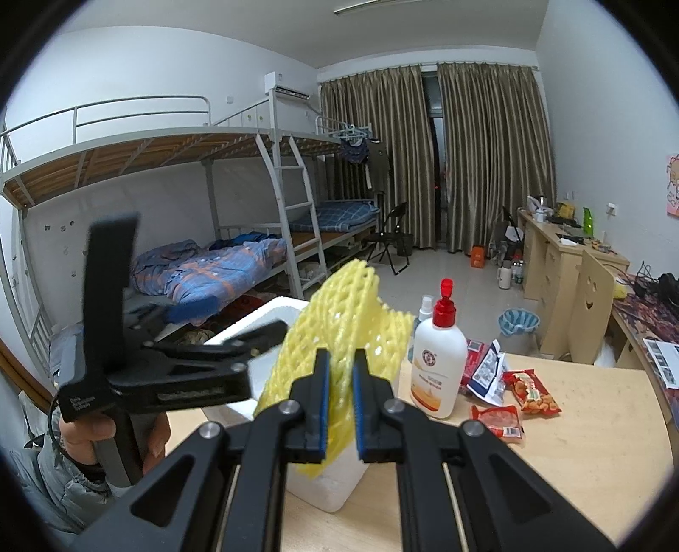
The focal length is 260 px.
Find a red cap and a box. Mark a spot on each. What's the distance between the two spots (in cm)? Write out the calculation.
Red cap: at (444, 309), depth ≈ 26.6 cm
Box: at (329, 491), depth ≈ 16.7 cm
Gap across the image ≈ 19.0 cm
Depth gap = 26.6 - 16.7 = 9.9 cm
Straight-line distance = sqrt(gap across the image^2 + depth gap^2) = sqrt(19.0^2 + 9.9^2) = 21.4 cm
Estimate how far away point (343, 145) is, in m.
2.42
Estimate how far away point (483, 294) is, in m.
2.11
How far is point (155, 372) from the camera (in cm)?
10.3
